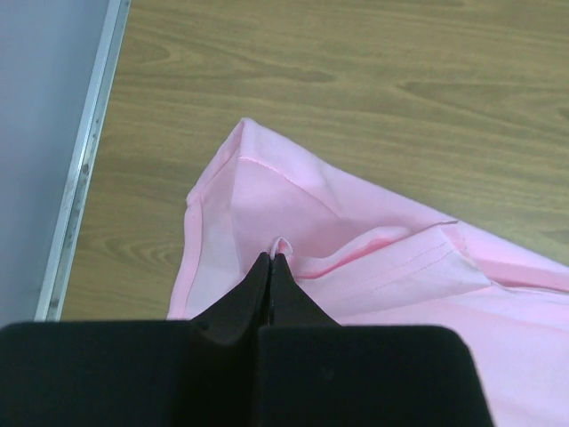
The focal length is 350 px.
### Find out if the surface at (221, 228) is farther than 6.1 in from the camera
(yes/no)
yes

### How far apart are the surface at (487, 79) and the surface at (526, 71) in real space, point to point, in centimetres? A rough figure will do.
The distance is about 3 cm.

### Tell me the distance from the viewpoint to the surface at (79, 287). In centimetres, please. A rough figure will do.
28 cm from the camera.

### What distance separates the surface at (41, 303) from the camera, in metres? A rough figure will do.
0.30 m, roughly.

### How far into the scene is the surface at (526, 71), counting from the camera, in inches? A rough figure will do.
The surface at (526, 71) sits about 10 in away.

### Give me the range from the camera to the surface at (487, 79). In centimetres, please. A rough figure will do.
The surface at (487, 79) sits about 26 cm away.

